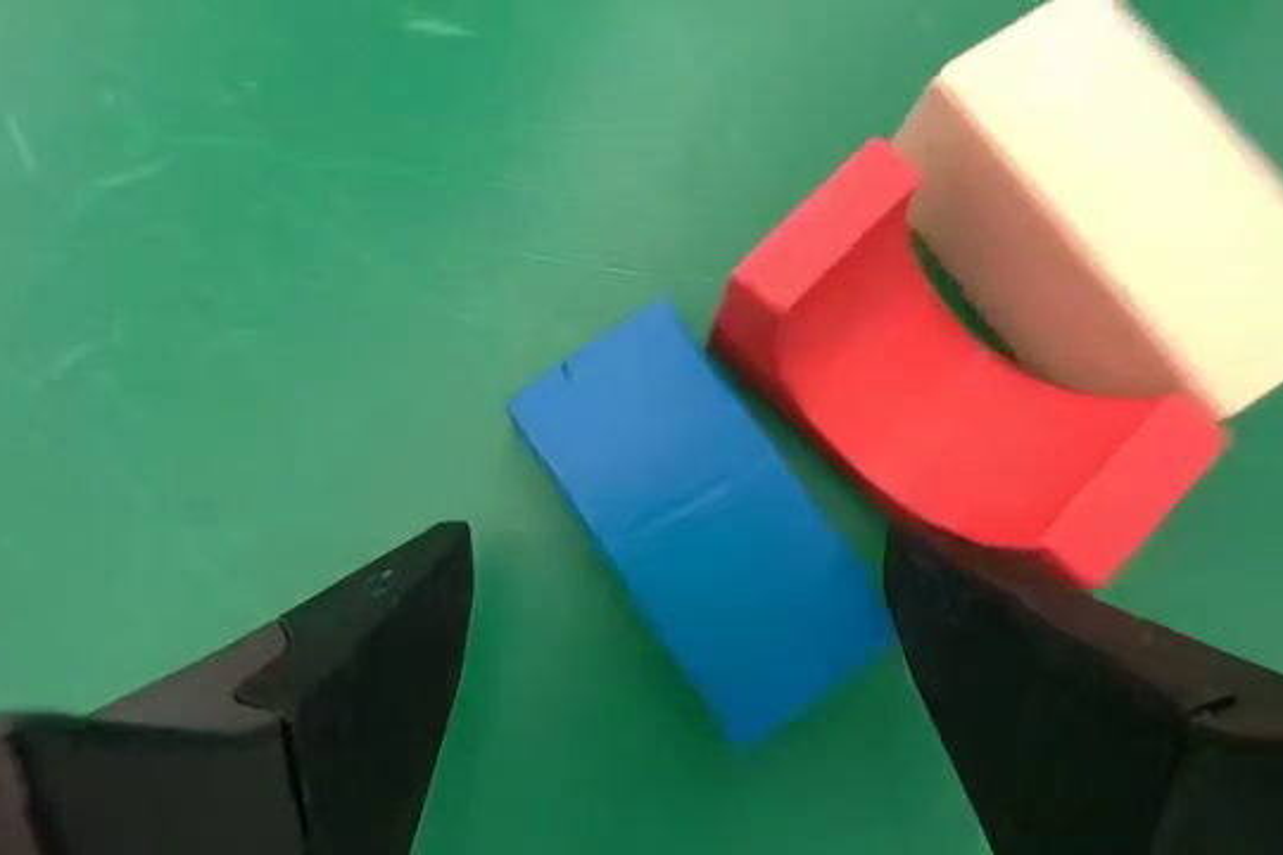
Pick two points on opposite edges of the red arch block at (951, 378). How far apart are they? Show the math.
True span ≈ 5.9 cm
Endpoints: (774, 231), (1143, 538)
Apparent span = sqrt((1143 - 774)^2 + (538 - 231)^2) = 480 px
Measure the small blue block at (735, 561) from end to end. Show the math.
True span ≈ 5.8 cm
Endpoints: (587, 346), (824, 691)
Apparent span = sqrt((824 - 587)^2 + (691 - 346)^2) = 419 px
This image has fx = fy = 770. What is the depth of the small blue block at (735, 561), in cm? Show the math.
Depth = focal length * true span / apparent span = 770 * 5.8 / 419 = 10.7 cm
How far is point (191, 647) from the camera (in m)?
0.12
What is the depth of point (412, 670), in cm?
8.3
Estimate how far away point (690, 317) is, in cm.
13.1
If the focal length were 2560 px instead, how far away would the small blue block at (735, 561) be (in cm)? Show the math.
Depth = focal length * true span / apparent span = 2560 * 5.8 / 419 = 35.4 cm
